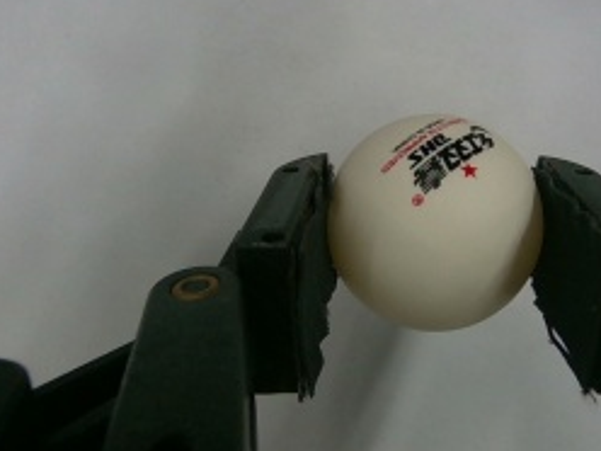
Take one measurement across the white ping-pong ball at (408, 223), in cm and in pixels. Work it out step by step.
Real size ≈ 3.3 cm
Opposite edges: (328, 223), (541, 223)
Size in pixels = 541 − 328 = 213 px
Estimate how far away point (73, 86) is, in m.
0.152
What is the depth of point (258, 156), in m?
0.153
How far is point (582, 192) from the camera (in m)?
0.077
